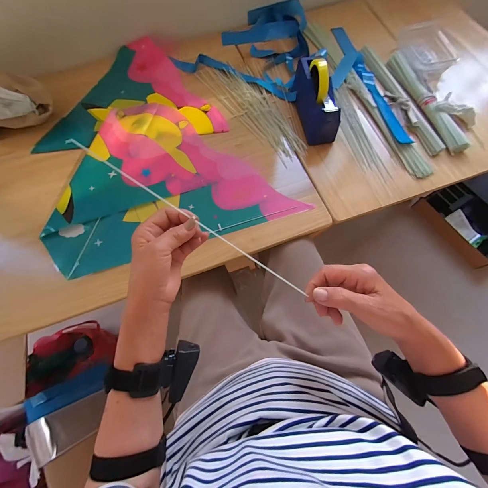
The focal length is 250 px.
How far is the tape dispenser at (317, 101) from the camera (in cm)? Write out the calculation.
Edges: (304, 57), (327, 143)
Actual span ≈ 22.4 cm
Span in the image = √((327 − 304)² + (143 − 57)²) = 89 px
Distance from the camera = focal length × actual span / span in the image = 250 × 22.4 / 89 = 62.9 cm
